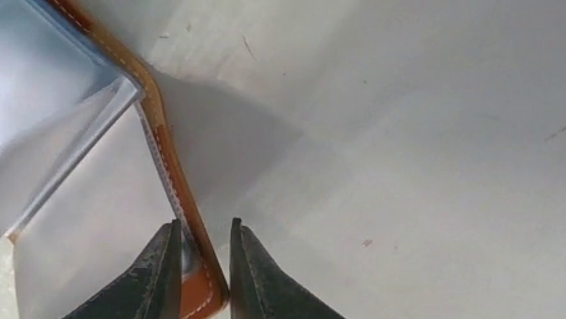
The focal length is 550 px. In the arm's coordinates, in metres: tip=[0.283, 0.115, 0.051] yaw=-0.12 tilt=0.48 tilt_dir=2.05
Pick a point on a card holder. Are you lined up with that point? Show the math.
Card holder: at (0, 93)
Where the gripper would land: (240, 162)
Error right in the picture ≈ -0.086 m
Error up in the picture ≈ 0.018 m
Picture right, in the arm's axes = (cos(yaw), sin(yaw)) = (cos(-0.12), sin(-0.12)) = (0.993, -0.120)
Picture up, in the arm's axes = (-sin(yaw), cos(yaw)) = (0.120, 0.993)
Move = error right × picture right + error up × picture up = -0.086 × (0.993, -0.120) + 0.018 × (0.120, 0.993) = (-0.083, 0.028) m
New position = tip + move = (0.283, 0.115) + (-0.083, 0.028) = (0.200, 0.143) m
Length of the move = √((-0.083)² + 0.028²) = 0.088 m
Lined up (within 0.02 m)? 0.088 ≥ 0.02, so no
